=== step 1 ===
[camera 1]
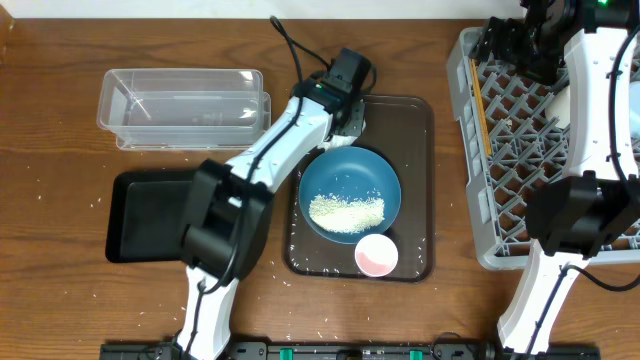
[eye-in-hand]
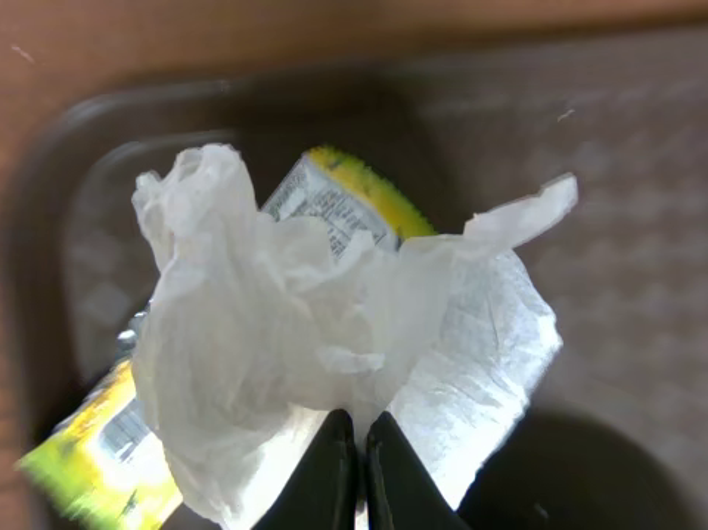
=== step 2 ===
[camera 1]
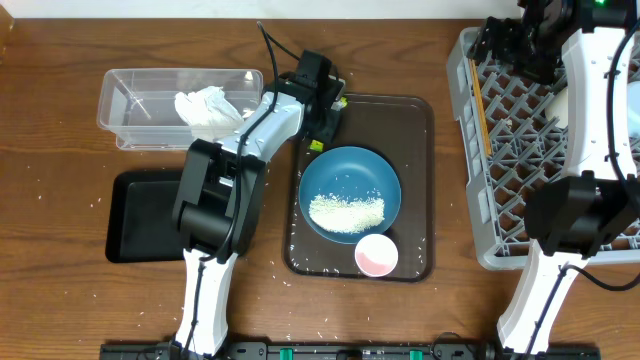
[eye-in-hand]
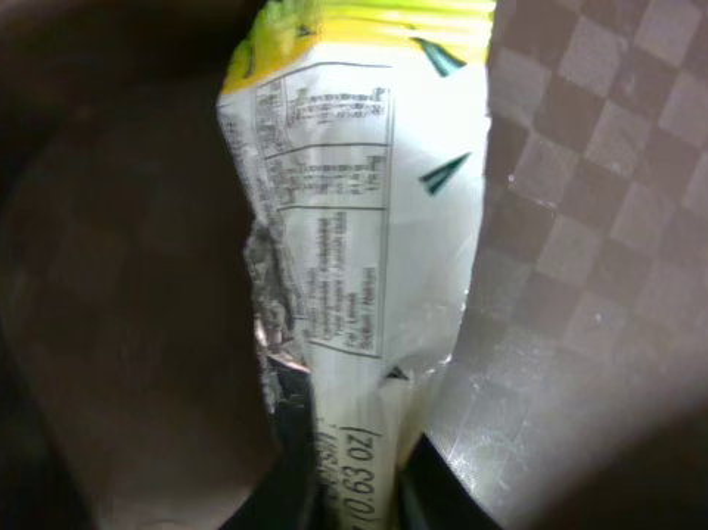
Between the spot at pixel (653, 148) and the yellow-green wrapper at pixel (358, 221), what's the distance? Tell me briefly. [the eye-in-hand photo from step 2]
Straight line: 7.6 centimetres.

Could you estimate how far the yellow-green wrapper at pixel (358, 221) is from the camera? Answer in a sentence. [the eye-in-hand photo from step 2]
It's roughly 6.3 centimetres from the lens.

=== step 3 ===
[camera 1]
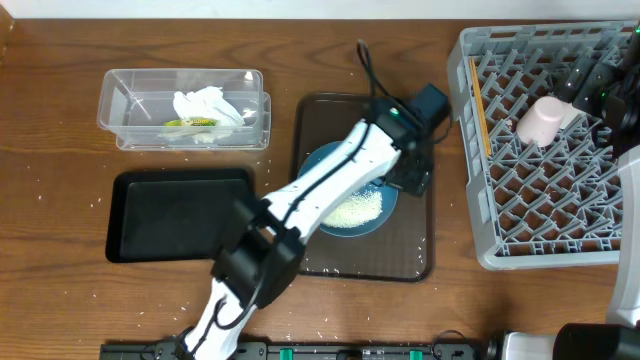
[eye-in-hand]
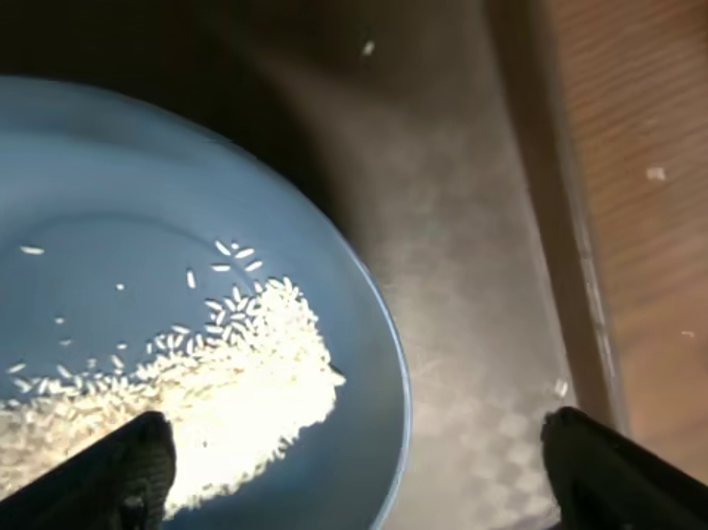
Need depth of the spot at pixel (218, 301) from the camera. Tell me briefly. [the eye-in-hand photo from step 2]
Roughly 9.1 centimetres.

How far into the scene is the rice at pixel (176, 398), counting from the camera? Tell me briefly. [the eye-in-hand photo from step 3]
18.9 centimetres, roughly.

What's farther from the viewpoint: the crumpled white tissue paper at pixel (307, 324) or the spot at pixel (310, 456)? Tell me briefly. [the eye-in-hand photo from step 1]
the crumpled white tissue paper at pixel (307, 324)

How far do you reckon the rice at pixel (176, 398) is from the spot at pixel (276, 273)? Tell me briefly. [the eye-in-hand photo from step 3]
Around 6.6 centimetres.

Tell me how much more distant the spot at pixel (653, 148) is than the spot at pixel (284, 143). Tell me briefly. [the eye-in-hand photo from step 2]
Just about 3.5 centimetres.

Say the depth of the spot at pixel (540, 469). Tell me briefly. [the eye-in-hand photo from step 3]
22.4 centimetres.

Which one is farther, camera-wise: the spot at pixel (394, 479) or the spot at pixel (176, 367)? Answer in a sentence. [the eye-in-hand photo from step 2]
The more distant is the spot at pixel (176, 367).

